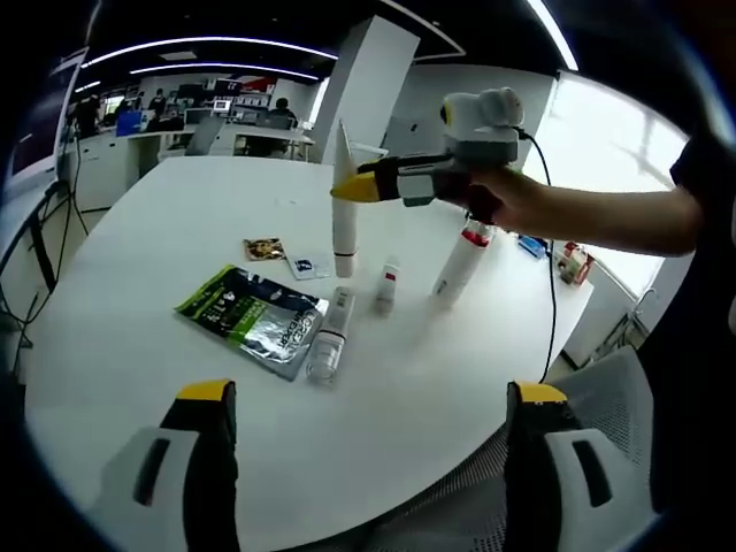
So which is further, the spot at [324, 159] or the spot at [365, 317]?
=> That would be the spot at [324, 159].
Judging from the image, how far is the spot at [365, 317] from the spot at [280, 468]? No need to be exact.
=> Best guess: 21 cm.
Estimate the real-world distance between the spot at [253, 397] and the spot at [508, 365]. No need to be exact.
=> Around 34 cm, point to point.
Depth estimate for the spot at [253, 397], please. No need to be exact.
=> Roughly 18 cm.
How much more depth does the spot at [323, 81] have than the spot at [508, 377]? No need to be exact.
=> Close to 401 cm.
